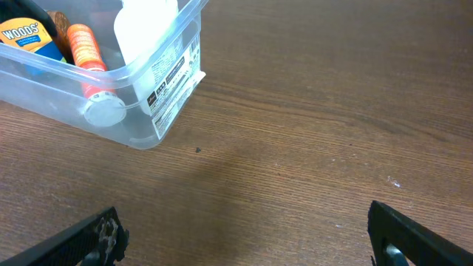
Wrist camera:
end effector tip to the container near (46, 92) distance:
18 centimetres
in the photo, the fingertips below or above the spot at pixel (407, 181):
below
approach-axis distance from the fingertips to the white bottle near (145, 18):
11 centimetres
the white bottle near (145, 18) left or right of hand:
left
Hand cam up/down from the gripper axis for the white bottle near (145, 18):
up
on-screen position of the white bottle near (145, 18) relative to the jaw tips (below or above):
above
